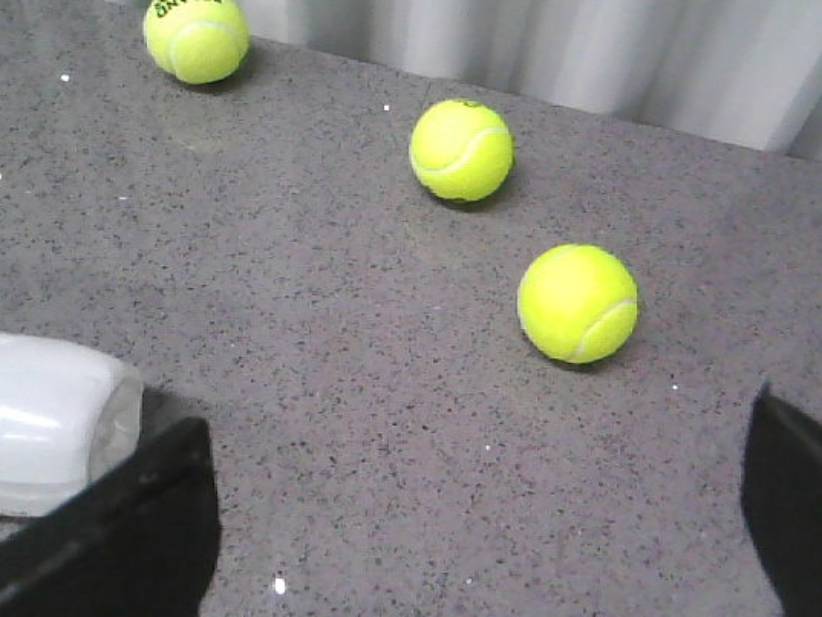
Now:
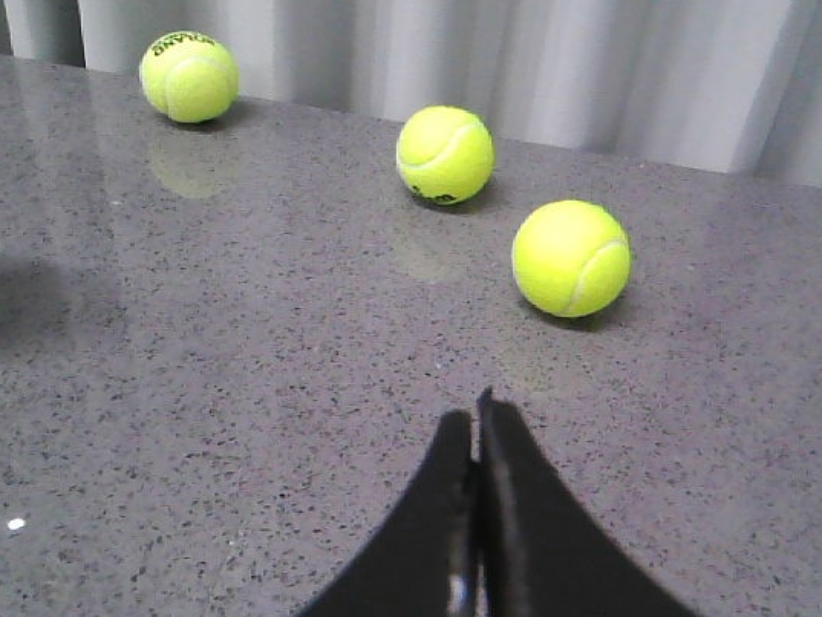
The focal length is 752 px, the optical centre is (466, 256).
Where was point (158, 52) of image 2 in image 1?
[161, 14]
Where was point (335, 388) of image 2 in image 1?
[335, 444]
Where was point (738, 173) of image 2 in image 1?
[775, 151]
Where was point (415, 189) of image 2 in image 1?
[428, 187]
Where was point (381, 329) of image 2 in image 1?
[383, 370]
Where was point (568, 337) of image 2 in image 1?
[567, 381]
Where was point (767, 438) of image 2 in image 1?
hidden
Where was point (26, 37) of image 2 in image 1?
out of view
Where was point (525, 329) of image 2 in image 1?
[526, 370]
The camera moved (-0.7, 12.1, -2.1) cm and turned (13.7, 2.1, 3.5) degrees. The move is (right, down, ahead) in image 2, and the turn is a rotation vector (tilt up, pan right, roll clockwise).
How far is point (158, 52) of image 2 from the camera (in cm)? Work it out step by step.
Same point in image 1: (161, 14)
Lens distortion: small
Corrected for the turn = (161, 14) rotated by (-13.7, -2.1, -3.5) degrees = (134, 218)
Shift in y = 218 − 52 = 166 px
Pixels from centre = 218 − 256 = -38 px
Depth = (focal length × move down − pixels from centre × move ahead) / shift = (752 × 12.1 − (-38) × (-2.1)) / 166 = (9099.2 − 79.8) / 166 = 9019.4 / 166 = 54.3 cm
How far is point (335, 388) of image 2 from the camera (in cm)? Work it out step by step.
Same point in image 1: (335, 444)
Lens distortion: small
Corrected for the turn = (335, 444) rotated by (-13.7, -2.1, -3.5) degrees = (311, 663)
Shift in y = 663 − 388 = 275 px
Pixels from centre = 663 − 256 = 407 px
Depth = (focal length × move down − pixels from centre × move ahead) / shift = (752 × 12.1 − 407 × (-2.1)) / 275 = (9099.2 − (-854.7)) / 275 = 9953.9 / 275 = 36.2 cm
